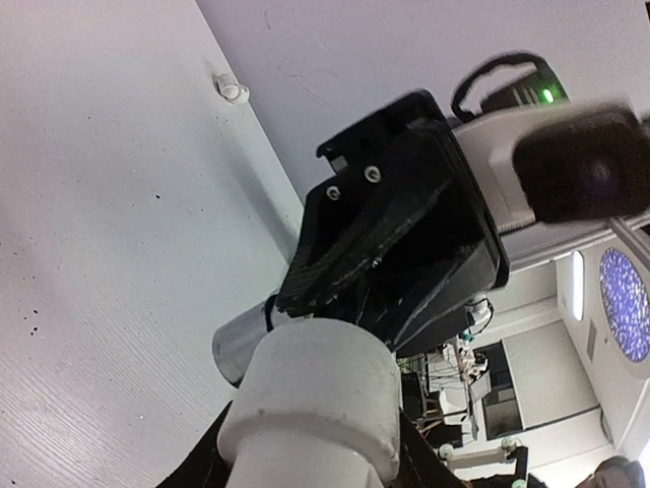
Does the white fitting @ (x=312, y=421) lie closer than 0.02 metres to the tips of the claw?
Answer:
no
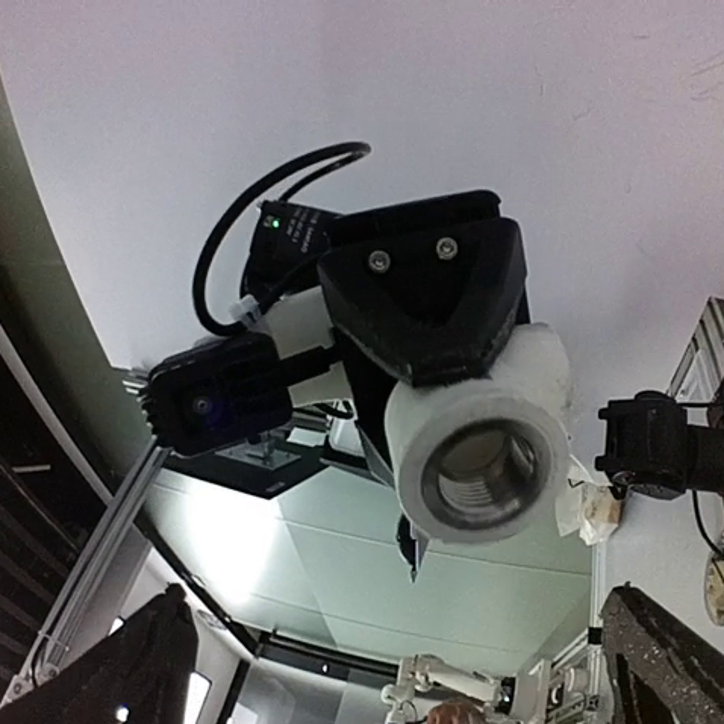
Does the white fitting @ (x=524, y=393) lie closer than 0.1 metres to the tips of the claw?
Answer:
yes
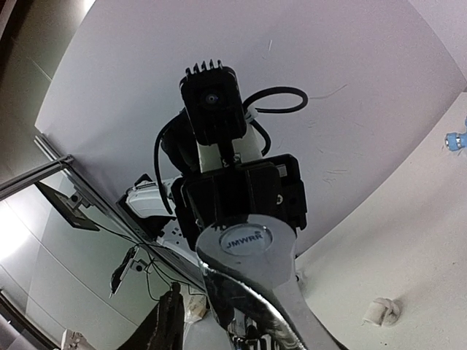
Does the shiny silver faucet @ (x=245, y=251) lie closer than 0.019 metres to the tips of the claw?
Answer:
no
